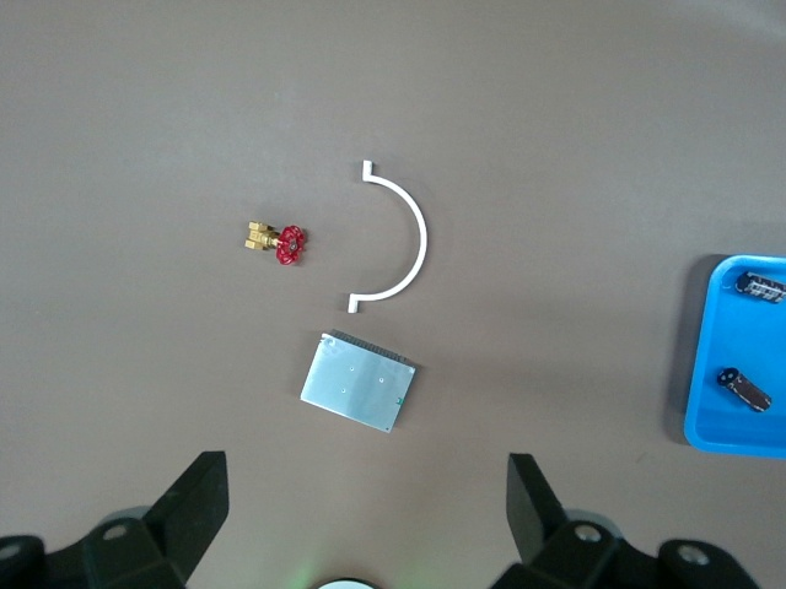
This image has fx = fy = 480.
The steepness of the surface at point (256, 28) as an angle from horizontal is 0 deg.
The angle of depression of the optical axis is 81 deg.
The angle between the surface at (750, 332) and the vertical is 89 deg.
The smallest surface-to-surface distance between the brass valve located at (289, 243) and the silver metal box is 10.1 centimetres.
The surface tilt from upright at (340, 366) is 90 deg.
